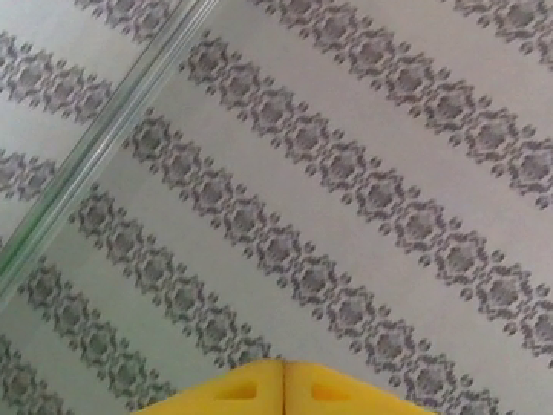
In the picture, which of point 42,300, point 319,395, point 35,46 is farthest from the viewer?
point 42,300

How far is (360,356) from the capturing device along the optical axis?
736 mm

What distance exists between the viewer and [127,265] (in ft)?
2.75

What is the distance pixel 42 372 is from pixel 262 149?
17.87 inches

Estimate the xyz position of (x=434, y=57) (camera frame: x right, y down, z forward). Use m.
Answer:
(0.191, -0.182, 0.720)

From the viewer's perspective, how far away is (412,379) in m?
0.72

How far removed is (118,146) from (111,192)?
6.6 cm

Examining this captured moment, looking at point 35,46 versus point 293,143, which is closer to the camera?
point 35,46

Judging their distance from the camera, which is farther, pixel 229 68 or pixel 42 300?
pixel 42 300

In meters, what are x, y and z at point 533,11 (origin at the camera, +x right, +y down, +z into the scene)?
(0.300, -0.228, 0.684)

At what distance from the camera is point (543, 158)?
678mm

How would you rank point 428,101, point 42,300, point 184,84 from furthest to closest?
point 42,300 > point 184,84 > point 428,101

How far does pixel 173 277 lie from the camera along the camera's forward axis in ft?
2.68

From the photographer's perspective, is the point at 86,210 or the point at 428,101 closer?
the point at 428,101

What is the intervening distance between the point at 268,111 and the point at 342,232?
184 millimetres

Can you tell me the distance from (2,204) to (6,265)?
114 mm

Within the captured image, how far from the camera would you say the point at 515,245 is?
68.6cm

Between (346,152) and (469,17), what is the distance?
21.8 cm

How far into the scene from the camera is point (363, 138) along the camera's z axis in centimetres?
74.5

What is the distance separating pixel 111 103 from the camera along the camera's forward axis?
2.719ft

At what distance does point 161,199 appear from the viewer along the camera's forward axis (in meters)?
0.83

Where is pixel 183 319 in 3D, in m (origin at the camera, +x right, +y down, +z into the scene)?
(-0.124, 0.147, 0.811)

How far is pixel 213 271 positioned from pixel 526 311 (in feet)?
1.26
